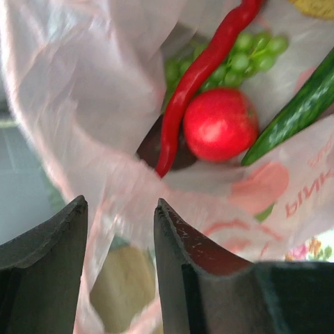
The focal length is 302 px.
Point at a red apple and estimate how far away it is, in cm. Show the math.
Pixel: (220, 124)
Endpoints: (186, 140), (253, 108)
Size in the image = √((253 - 186)² + (140 - 108)²) = 74 px
Real size ≈ 7.5 cm
Depth = focal length × real size / size in the image = 302 × 7.5 / 74 = 30.6 cm
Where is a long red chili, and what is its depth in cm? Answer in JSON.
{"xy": [202, 69], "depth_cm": 32.5}
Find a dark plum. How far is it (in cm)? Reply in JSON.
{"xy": [152, 149], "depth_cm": 36.5}
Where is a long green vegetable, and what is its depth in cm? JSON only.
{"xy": [326, 77], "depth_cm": 25.5}
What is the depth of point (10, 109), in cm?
31.2
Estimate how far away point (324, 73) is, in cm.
25.6
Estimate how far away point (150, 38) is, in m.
0.267
